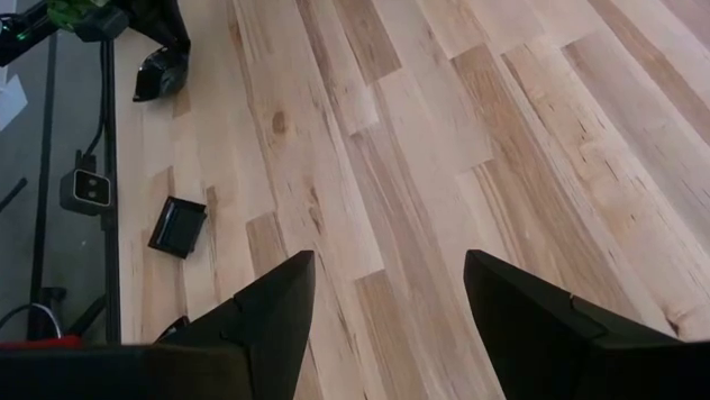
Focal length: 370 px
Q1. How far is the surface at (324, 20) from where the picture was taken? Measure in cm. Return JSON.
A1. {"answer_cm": 44.9}

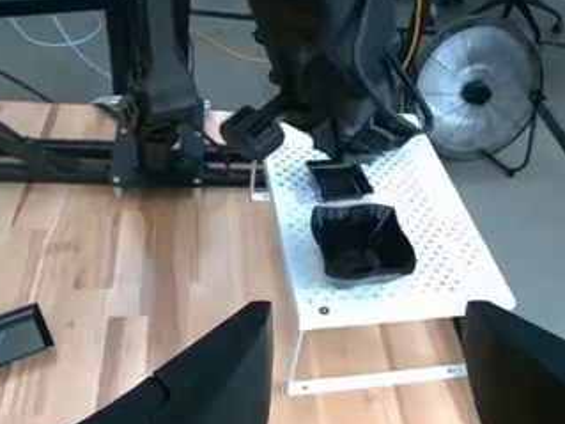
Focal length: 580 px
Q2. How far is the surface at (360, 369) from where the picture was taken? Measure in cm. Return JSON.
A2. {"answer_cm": 63.6}

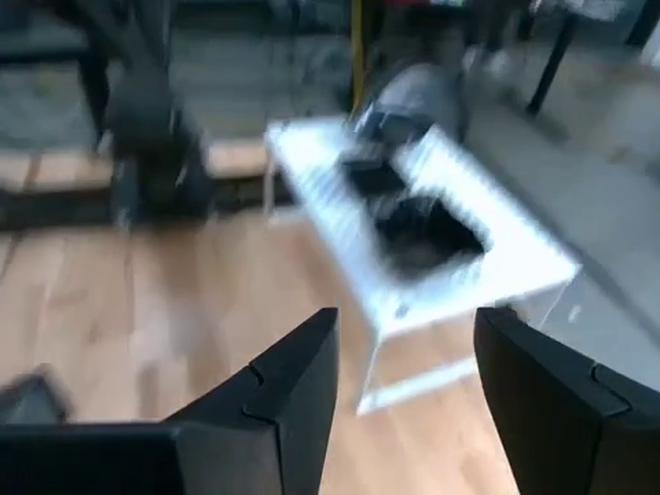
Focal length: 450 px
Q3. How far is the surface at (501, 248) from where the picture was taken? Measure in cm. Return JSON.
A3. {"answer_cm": 42.6}

